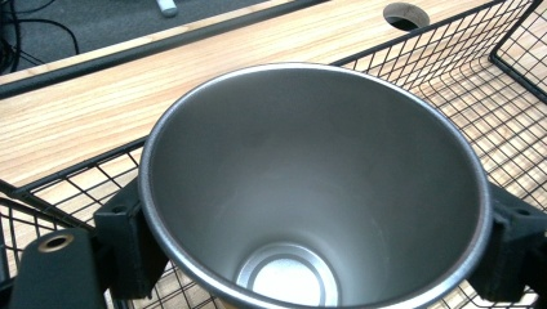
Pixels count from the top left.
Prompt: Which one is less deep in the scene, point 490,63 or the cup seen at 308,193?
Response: The cup seen at 308,193.

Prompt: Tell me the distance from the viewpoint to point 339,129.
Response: 10.0 centimeters.

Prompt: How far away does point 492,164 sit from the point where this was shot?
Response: 21.0 centimeters.

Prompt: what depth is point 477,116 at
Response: 23.3 centimeters.

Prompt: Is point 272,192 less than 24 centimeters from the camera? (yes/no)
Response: Yes.

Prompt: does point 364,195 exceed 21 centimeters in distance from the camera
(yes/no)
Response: No.

